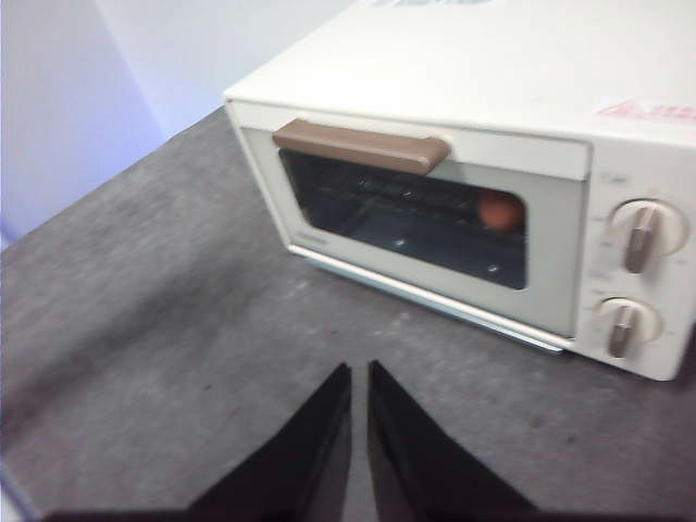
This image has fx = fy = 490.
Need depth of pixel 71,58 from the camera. Roughly 110 centimetres.
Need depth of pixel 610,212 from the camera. Roughly 27 centimetres.
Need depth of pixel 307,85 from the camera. Roughly 37 centimetres.
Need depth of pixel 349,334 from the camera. Roughly 45 centimetres.
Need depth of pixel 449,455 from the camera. Roughly 8 centimetres.
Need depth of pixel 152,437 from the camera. Roughly 42 centimetres.
